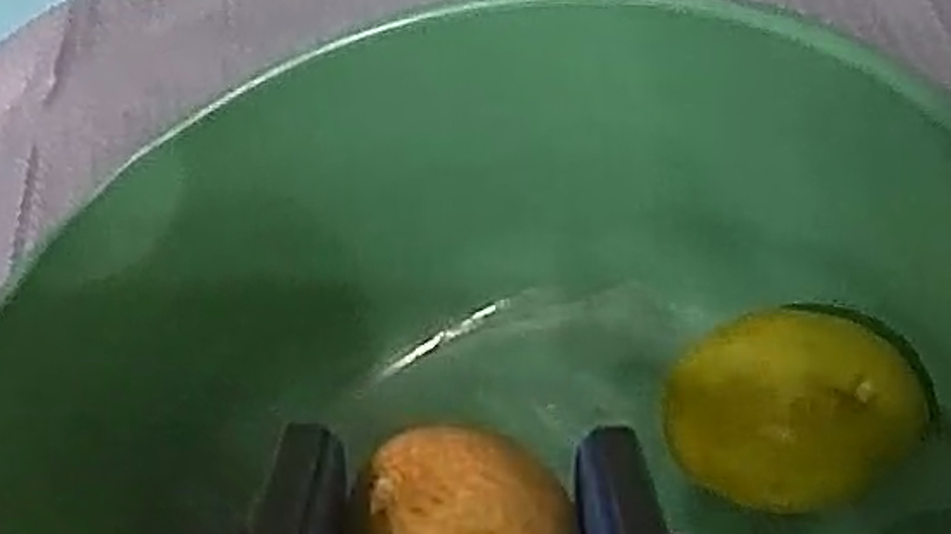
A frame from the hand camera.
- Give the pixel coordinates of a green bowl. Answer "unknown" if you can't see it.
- [549, 6]
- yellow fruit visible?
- yes
